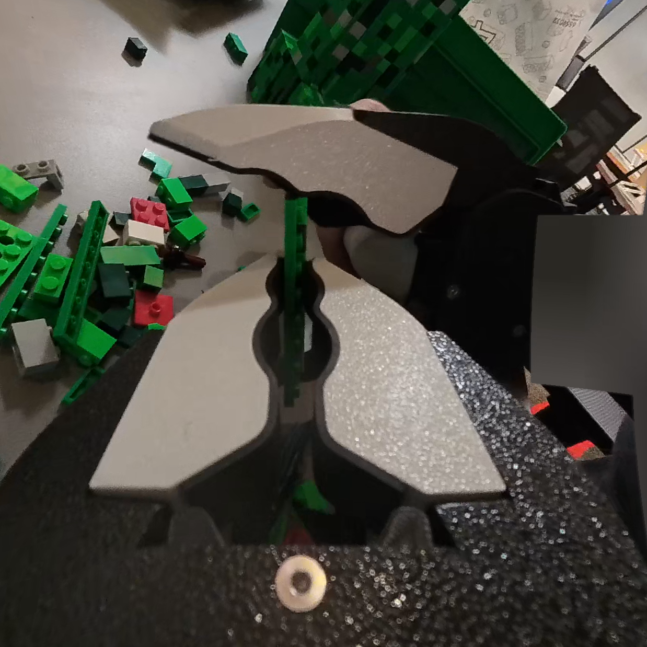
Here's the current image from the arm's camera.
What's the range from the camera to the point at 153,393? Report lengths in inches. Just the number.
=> 3.1
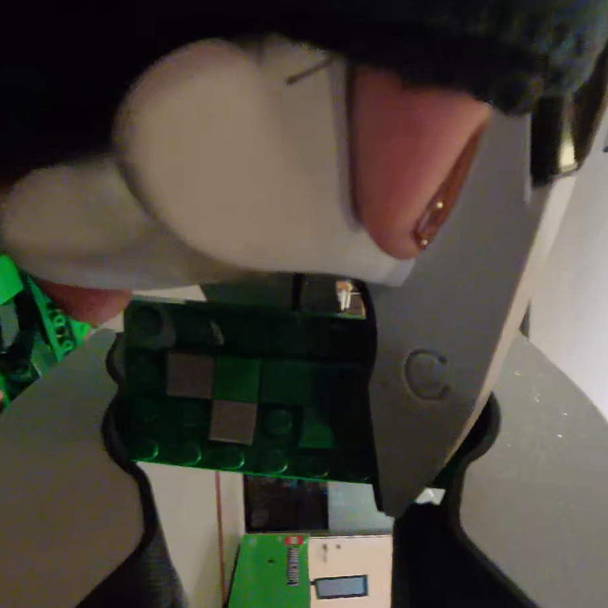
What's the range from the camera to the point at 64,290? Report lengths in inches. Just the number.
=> 2.6
